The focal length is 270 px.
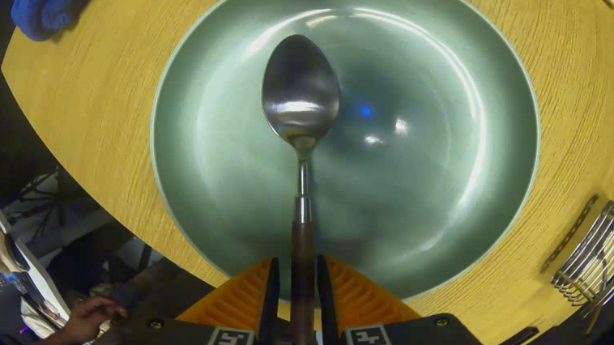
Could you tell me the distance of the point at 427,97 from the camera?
127 millimetres

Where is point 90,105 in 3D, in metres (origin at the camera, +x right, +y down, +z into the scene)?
(-0.181, -0.061, 0.161)

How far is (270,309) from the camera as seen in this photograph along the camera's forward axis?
0.308ft

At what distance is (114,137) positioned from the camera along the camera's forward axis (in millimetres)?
164

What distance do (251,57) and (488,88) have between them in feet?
0.439

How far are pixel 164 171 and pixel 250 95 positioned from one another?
0.067m

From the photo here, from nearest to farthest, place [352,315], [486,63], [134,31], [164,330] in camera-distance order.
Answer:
1. [164,330]
2. [352,315]
3. [486,63]
4. [134,31]

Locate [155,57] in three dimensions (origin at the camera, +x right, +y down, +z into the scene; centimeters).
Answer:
(-10.4, -8.9, 14.4)

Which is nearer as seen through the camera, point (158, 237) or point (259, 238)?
point (259, 238)

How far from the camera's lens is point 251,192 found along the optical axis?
0.493 ft

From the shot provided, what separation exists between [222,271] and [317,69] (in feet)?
0.446

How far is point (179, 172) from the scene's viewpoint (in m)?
0.139

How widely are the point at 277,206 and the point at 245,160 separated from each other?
35 mm

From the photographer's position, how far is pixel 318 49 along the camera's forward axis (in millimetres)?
122

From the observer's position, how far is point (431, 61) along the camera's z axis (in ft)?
0.394

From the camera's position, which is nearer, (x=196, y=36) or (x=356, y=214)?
(x=196, y=36)

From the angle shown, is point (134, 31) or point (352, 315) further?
point (134, 31)

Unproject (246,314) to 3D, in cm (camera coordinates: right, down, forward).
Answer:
(-2.3, 6.4, 8.8)

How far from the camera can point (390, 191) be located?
143 mm

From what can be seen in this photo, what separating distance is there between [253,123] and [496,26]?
0.572ft

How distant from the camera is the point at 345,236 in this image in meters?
0.150

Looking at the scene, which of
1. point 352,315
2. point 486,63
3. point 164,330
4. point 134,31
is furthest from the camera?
point 134,31

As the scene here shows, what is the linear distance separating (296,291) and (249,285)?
3.0 centimetres
